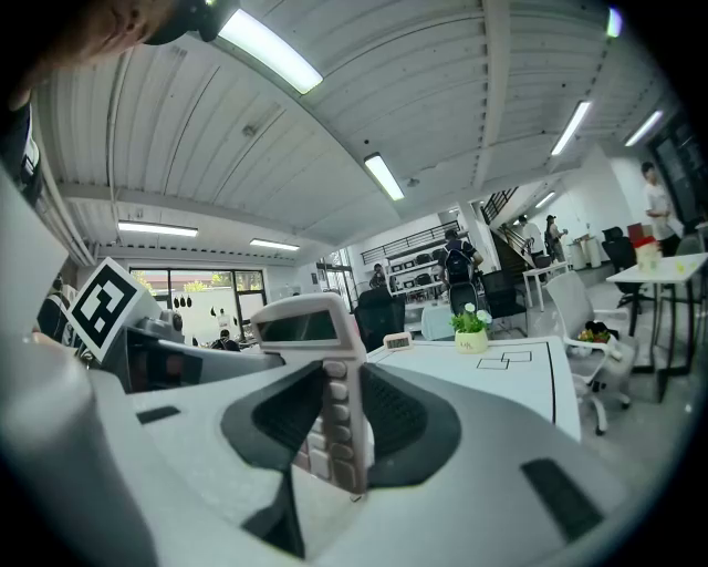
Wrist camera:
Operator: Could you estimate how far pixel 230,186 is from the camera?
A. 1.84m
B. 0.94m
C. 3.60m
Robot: A
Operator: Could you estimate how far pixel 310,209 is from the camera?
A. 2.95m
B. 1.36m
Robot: A
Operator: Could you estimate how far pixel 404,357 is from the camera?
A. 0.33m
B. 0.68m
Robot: B
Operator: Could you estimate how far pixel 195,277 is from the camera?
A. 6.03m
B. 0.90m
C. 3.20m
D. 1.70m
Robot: C
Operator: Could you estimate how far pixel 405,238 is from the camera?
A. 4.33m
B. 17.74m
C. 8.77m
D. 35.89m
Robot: A
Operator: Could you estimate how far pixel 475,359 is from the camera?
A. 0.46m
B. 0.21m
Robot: A
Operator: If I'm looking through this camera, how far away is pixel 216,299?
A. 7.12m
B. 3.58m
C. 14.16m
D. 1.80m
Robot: B
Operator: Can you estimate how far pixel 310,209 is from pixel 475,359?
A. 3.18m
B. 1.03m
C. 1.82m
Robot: A
